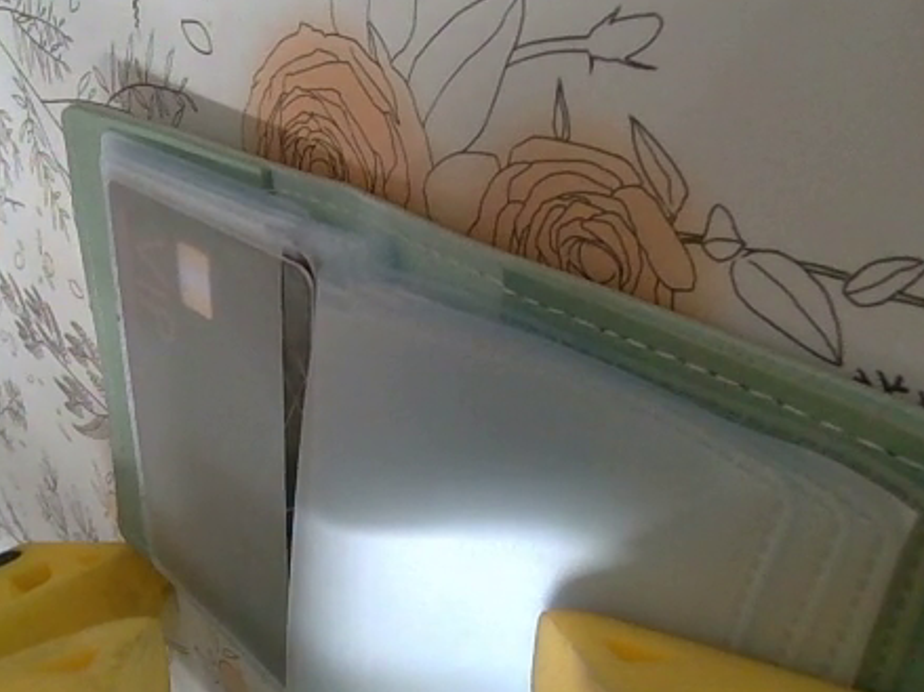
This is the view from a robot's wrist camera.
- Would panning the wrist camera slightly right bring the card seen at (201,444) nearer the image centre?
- no
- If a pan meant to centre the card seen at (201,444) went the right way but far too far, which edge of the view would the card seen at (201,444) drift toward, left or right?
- right
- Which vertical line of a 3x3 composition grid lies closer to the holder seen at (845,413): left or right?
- right
